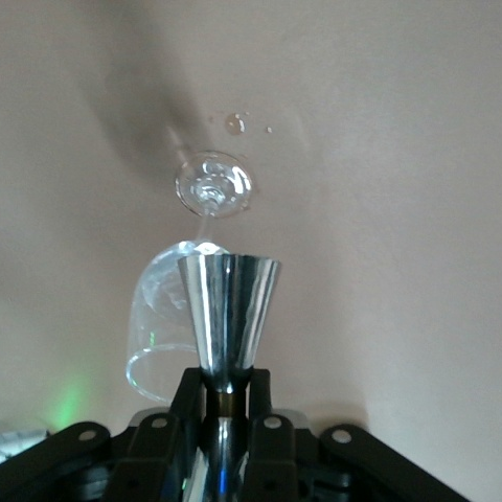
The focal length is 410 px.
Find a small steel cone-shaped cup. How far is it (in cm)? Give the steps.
Pixel: (228, 287)
Opposite edges: (229, 254), (229, 392)
Apparent size = 392 - 254 = 138 px
True size ~ 4.9 cm
Depth = focal length * true size / apparent size = 410 * 4.9 / 138 = 14.6 cm
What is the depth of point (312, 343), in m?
0.53
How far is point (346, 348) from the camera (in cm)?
53.1
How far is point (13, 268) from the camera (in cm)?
44.4
